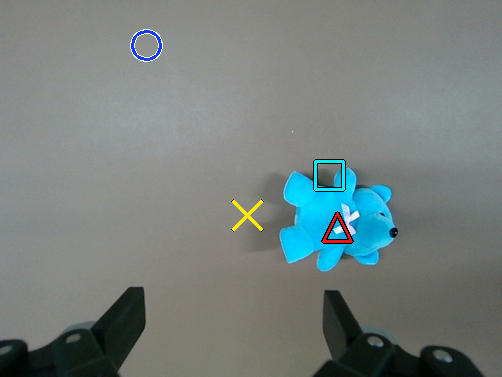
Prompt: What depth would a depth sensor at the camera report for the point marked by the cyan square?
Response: 54.5 cm

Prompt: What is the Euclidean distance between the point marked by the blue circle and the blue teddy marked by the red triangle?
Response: 44.2 cm

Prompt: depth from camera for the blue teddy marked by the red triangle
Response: 50.5 cm

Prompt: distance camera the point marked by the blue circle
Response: 50.8 cm

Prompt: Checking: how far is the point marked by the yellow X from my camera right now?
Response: 55.6 cm

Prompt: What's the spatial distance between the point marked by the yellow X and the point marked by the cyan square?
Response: 16.5 cm

